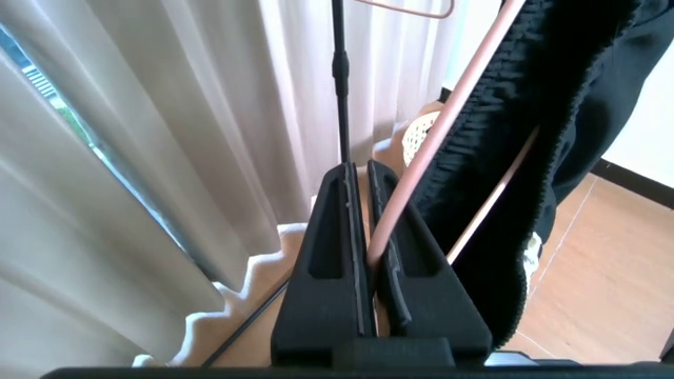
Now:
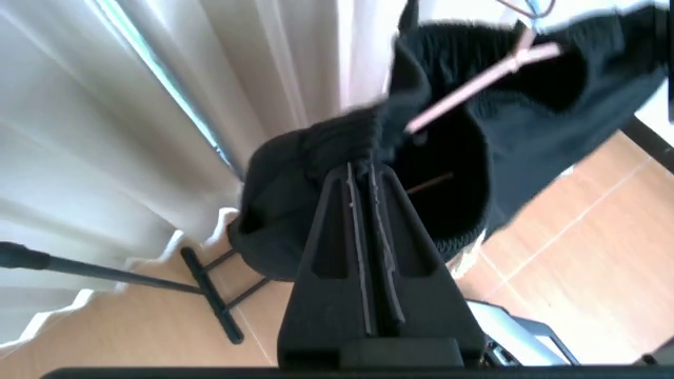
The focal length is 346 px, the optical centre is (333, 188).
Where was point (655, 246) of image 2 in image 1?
[641, 257]
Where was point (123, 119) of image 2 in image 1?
[64, 216]
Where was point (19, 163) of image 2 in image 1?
out of view
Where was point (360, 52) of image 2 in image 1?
[309, 128]
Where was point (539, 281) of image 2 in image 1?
[547, 320]
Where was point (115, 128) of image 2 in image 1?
[54, 227]
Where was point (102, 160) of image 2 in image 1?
[37, 264]
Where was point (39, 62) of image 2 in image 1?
out of view
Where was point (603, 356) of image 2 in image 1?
out of view
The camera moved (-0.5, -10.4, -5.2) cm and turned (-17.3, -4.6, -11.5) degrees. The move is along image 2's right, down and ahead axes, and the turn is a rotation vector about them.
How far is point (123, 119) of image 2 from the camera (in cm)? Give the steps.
In image 1: (64, 216)
Lens distortion: small
Corrected for the turn = (64, 216) rotated by (17.3, 4.6, 11.5) degrees = (106, 61)
Parallax in y = 61 - 119 = -58 px
Pixels from centre = 61 - 188 = -127 px
Depth = (focal length * move down - pixels from centre * move ahead) / parallax = (346 * (-10.4) - (-127) * (-5.2)) / (-58) = (-3598.4 - 660.4) / (-58) = -4258.8 / (-58) = 73.4 cm
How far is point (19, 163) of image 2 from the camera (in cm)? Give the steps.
In image 1: out of view, so can't triangulate
Estimated depth ~ 63.0 cm
